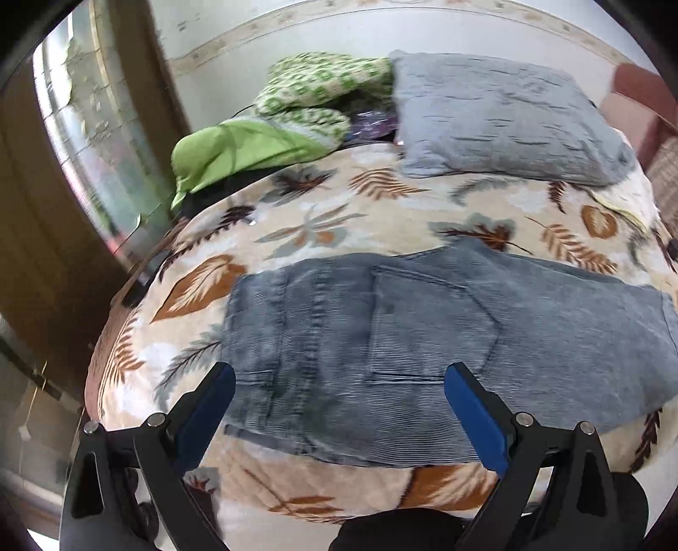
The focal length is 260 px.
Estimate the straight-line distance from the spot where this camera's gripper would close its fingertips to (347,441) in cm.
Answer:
7.2

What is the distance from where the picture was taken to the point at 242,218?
478 mm

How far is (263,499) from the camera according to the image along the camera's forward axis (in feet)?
0.589

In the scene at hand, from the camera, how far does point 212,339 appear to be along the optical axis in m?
0.280

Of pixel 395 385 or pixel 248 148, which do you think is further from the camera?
pixel 248 148

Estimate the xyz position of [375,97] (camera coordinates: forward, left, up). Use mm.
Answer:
(595, -108, 563)

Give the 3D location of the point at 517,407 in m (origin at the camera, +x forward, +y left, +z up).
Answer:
(0.159, -0.146, -0.094)

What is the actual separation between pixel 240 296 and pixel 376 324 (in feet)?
0.466

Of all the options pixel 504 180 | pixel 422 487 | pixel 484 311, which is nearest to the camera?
pixel 422 487

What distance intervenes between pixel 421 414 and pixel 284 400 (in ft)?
0.341

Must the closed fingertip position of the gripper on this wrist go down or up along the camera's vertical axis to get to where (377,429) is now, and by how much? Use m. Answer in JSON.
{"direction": "down", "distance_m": 0.061}

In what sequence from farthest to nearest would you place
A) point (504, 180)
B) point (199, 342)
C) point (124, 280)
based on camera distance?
point (124, 280)
point (504, 180)
point (199, 342)

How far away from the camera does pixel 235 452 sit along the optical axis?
198mm

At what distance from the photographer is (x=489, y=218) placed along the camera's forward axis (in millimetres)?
360

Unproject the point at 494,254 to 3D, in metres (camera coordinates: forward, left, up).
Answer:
(0.272, -0.189, 0.046)

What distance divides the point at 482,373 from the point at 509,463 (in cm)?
15.6

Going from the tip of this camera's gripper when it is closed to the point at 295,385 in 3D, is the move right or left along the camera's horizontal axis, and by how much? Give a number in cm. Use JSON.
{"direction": "left", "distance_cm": 3.4}

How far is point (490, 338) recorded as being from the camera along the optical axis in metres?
0.206

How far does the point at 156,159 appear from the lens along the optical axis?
725 millimetres

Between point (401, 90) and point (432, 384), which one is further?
point (401, 90)

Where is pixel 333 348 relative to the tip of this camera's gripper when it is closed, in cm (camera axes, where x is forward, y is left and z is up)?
(7.3, 0.3, -1.0)

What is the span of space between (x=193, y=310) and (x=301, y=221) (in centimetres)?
22.8

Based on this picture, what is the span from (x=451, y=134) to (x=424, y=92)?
5.72 inches

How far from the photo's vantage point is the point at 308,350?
0.684 feet

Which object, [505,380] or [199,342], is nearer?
[505,380]

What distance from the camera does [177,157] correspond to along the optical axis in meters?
0.447

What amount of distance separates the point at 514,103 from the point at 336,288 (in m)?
0.595
